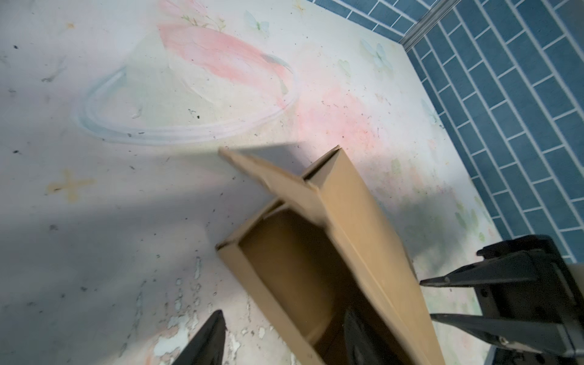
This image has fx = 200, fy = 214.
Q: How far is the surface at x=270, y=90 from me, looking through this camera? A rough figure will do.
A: Roughly 11 inches.
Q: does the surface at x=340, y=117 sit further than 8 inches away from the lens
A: Yes.
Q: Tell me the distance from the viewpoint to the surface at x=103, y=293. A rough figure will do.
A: Roughly 6 inches.
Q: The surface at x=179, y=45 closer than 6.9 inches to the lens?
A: No.
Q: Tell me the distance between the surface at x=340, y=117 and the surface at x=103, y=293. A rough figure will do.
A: Roughly 14 inches.
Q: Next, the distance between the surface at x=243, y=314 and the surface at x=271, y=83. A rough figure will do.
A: Roughly 11 inches.
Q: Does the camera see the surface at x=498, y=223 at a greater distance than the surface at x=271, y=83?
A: Yes.
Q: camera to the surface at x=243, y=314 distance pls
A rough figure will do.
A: Roughly 7 inches.
